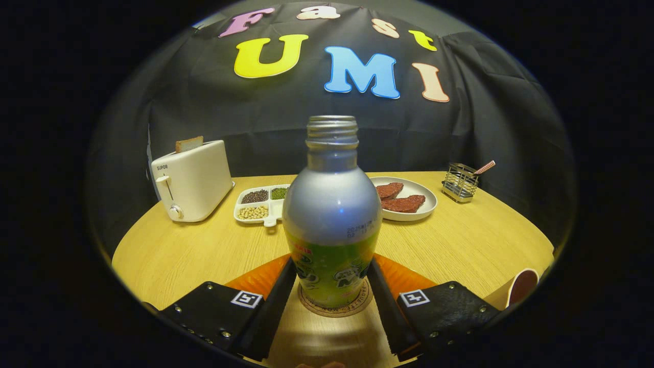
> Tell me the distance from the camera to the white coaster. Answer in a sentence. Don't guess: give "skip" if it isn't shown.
skip
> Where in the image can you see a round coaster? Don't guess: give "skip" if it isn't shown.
(340, 312)
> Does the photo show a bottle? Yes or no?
yes
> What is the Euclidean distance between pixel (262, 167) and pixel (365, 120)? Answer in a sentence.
The segment joining pixel (262, 167) and pixel (365, 120) has a length of 44.3cm.
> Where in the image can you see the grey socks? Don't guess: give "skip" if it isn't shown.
skip
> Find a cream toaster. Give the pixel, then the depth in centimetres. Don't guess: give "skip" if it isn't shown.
(193, 180), 23.2cm
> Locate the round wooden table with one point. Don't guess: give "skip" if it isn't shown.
(460, 240)
